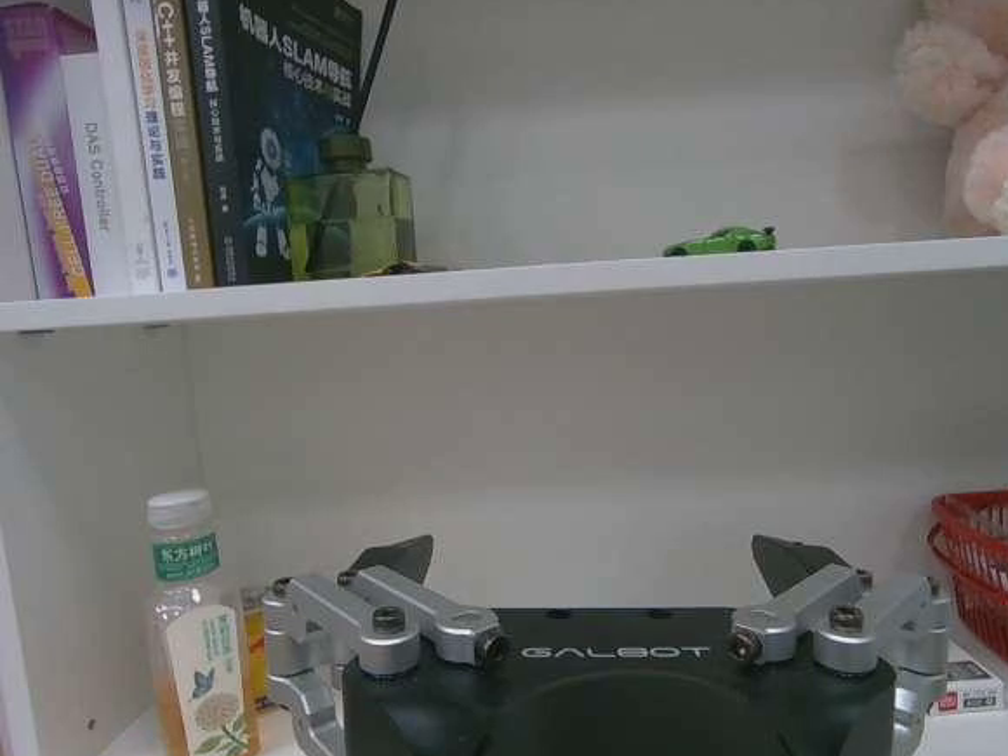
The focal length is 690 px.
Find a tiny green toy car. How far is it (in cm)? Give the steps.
Pixel: (736, 238)
Opposite edges: (677, 244), (776, 237)
Apparent span = √((776 − 677)² + (244 − 237)²) = 99 px
Actual span ≈ 7.1 cm
Depth = focal length × actual span / apparent span = 690 × 7.1 / 99 = 49.5 cm
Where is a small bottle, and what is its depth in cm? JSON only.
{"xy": [198, 647], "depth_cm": 47.4}
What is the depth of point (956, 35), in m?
0.519
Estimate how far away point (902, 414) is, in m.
0.661
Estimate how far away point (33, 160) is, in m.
0.478
